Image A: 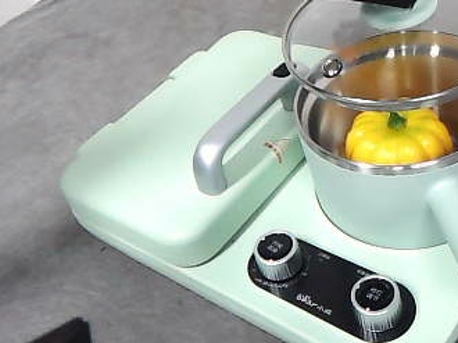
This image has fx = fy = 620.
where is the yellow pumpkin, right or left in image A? Right
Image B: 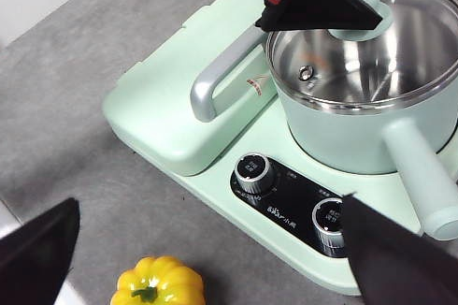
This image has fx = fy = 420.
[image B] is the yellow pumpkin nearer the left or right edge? Left
